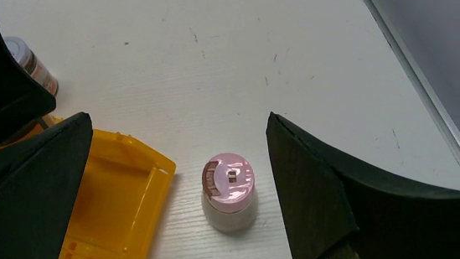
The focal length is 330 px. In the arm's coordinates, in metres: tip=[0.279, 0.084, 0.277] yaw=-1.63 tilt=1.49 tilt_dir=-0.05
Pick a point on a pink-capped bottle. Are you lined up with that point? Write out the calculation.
Pink-capped bottle: pixel (227, 191)
Where the gripper would land, going straight down: (216, 229)
Error right in the picture ≈ 0.016 m
Error up in the picture ≈ 0.014 m
Picture right, in the arm's axes = (cos(yaw), sin(yaw)) = (cos(-1.63), sin(-1.63)) = (-0.059, -0.998)
Picture up, in the arm's axes = (-sin(yaw), cos(yaw)) = (0.998, -0.059)
Move = error right × picture right + error up × picture up = 0.016 × (-0.059, -0.998) + 0.014 × (0.998, -0.059) = (0.013, -0.017) m
Target = tip + move = (0.279, 0.084) + (0.013, -0.017) = (0.292, 0.067) m
Distance to move = √(0.013² + (-0.017)²) = 0.021 m
Lined up (within 0.02 m)? 0.021 ≥ 0.02, so no
